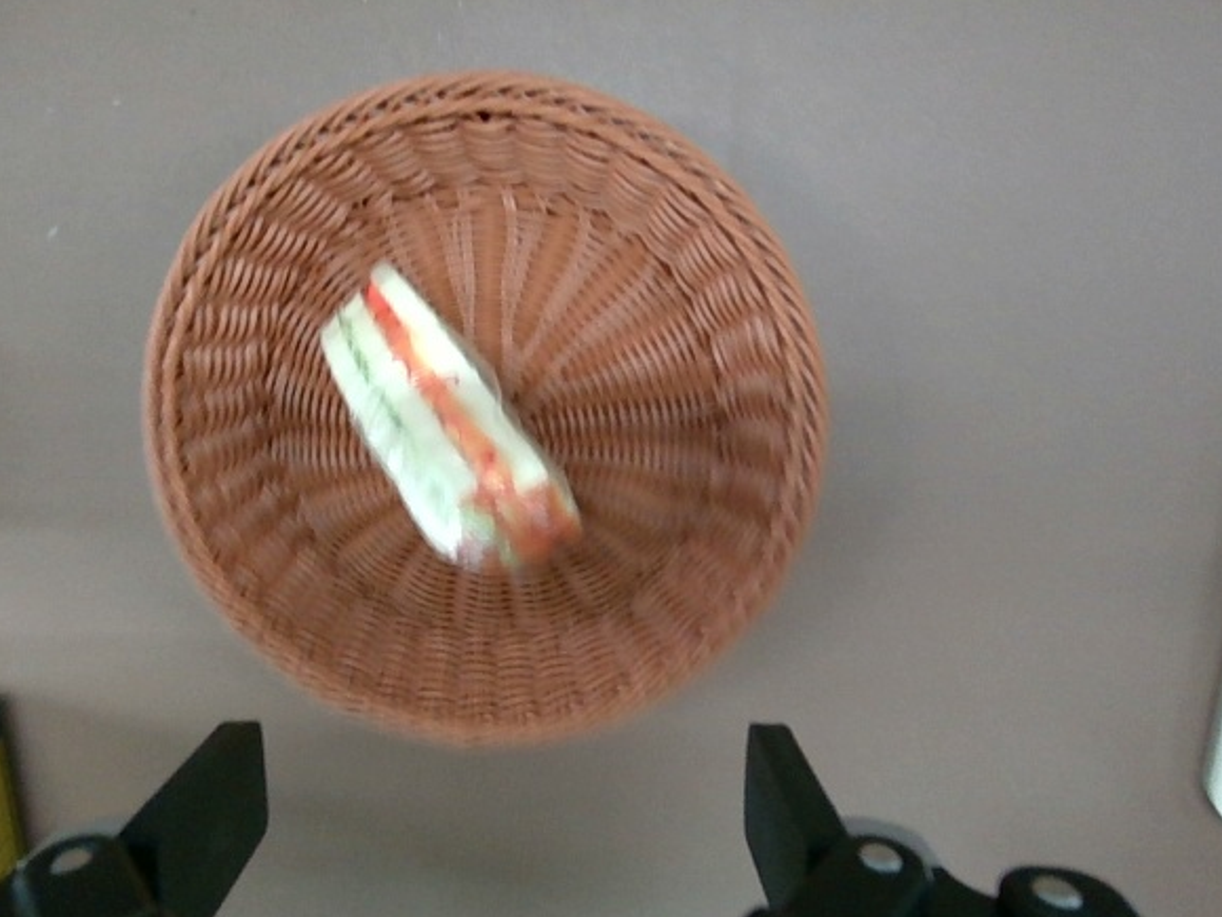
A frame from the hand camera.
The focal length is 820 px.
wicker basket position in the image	(723,568)
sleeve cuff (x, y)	No sleeve cuff in view.
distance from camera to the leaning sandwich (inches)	12.0
